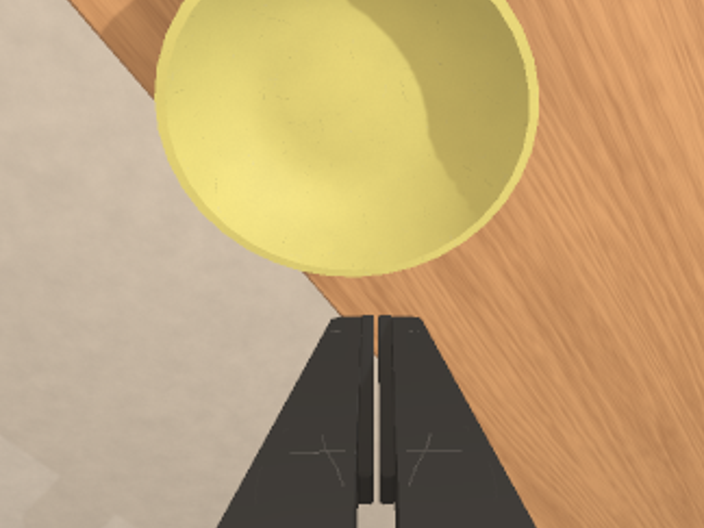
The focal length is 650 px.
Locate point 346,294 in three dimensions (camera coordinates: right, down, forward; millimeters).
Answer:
(-2, 12, 270)

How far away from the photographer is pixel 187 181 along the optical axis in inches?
8.20

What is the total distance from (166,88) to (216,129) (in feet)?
0.09

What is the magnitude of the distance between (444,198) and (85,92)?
1.11m

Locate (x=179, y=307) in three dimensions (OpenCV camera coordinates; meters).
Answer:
(-0.376, 0.092, 1.466)

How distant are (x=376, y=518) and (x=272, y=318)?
79.9 centimetres

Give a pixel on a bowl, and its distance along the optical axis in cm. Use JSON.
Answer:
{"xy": [346, 98], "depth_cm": 21.5}

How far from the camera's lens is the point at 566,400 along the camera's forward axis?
1.013 feet

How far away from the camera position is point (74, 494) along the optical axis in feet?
6.08

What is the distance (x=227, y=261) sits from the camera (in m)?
1.39

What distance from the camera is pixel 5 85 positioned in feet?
3.83

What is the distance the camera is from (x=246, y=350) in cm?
154.4

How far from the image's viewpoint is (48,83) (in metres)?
1.16

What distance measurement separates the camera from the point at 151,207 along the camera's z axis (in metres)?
1.31
